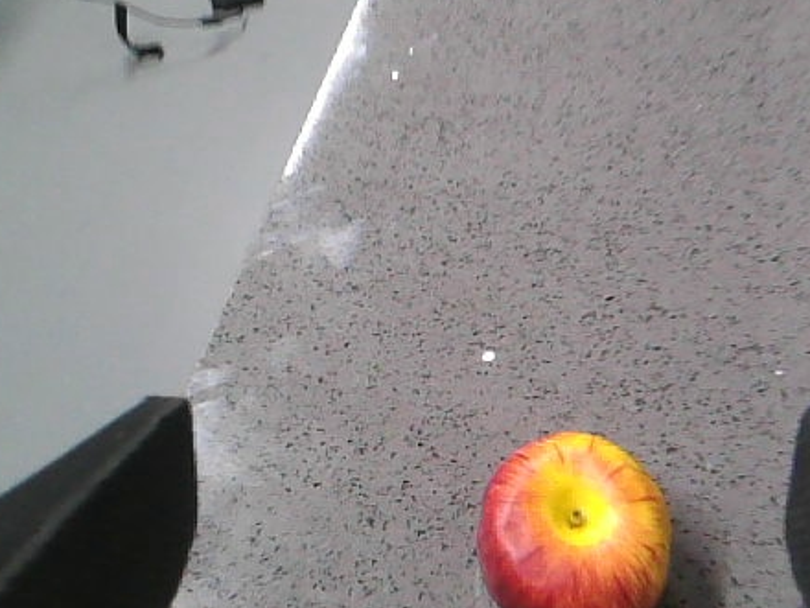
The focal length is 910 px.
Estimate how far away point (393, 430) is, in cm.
40.5
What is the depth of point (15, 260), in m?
1.470
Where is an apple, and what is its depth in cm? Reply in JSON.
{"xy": [573, 531], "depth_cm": 32.0}
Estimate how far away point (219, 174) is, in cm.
157.5
